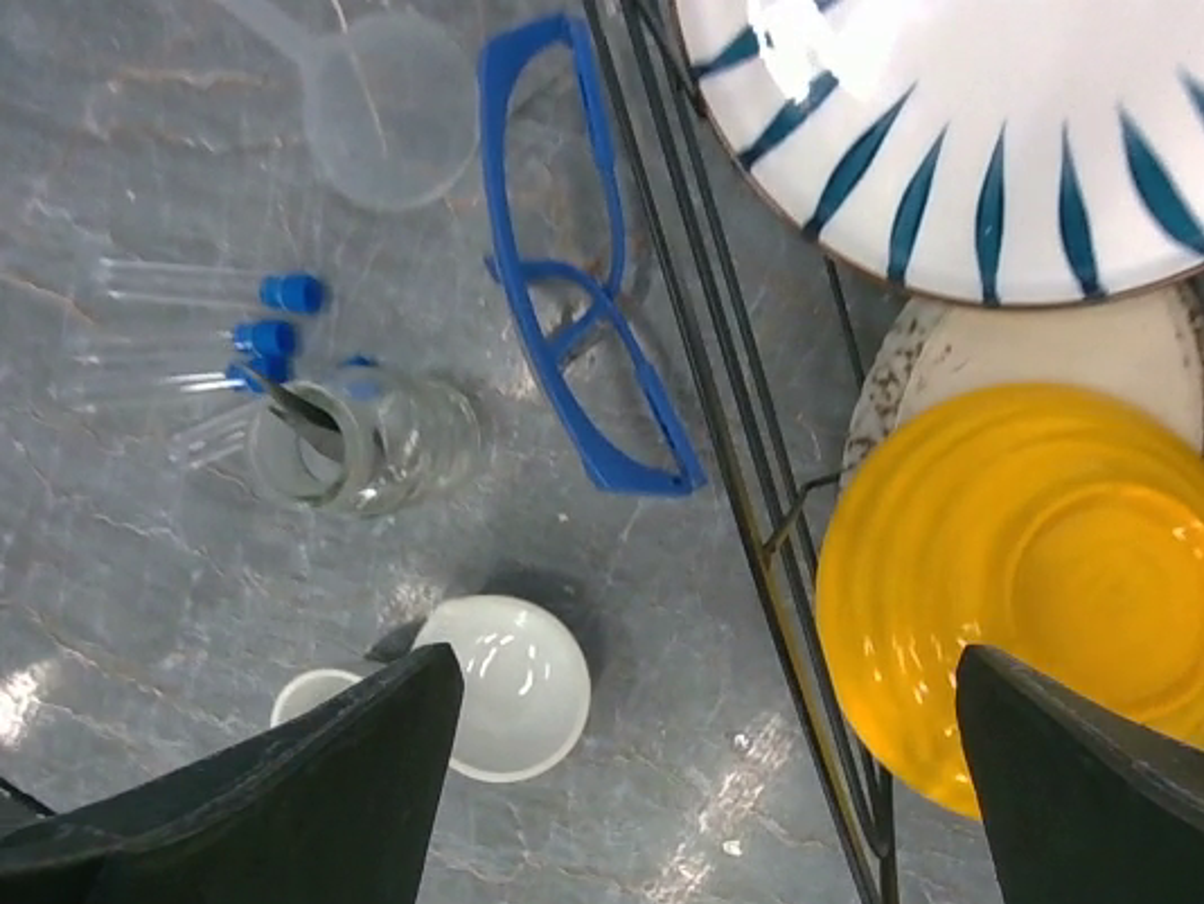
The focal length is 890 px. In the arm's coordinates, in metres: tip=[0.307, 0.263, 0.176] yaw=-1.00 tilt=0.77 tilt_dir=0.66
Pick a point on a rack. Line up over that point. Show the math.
Rack: pixel (769, 494)
Where the gripper would land: (752, 556)
Error right in the picture ≈ 0.006 m
Error up in the picture ≈ 0.022 m
Picture right, in the arm's axes = (cos(yaw), sin(yaw)) = (cos(-1.00), sin(-1.00)) = (0.540, -0.841)
Picture up, in the arm's axes = (-sin(yaw), cos(yaw)) = (0.841, 0.540)
Move = error right * picture right + error up * picture up = 0.006 * (0.540, -0.841) + 0.022 * (0.841, 0.540) = (0.022, 0.007) m
Goal = tip + move = (0.307, 0.263) + (0.022, 0.007) = (0.329, 0.270) m
Distance to move = sqrt(0.022^2 + 0.007^2) = 0.023 m
Lined up already (within 0.02 m)? 0.023 >= 0.02, so no
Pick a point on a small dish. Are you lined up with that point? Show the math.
Small dish: pixel (524, 666)
Where the gripper would land: (752, 556)
Error right in the picture ≈ -0.078 m
Error up in the picture ≈ -0.037 m
Picture right, in the arm's axes = (cos(yaw), sin(yaw)) = (cos(-1.00), sin(-1.00)) = (0.540, -0.841)
Picture up, in the arm's axes = (-sin(yaw), cos(yaw)) = (0.841, 0.540)
Move = error right * picture right + error up * picture up = -0.078 * (0.540, -0.841) + (-0.037) * (0.841, 0.540) = (-0.073, 0.046) m
Goal = tip + move = (0.307, 0.263) + (-0.073, 0.046) = (0.234, 0.309) m
Distance to move = sqrt((-0.073)^2 + 0.046^2) = 0.086 m
Lined up (within 0.02 m)? 0.086 >= 0.02, so no
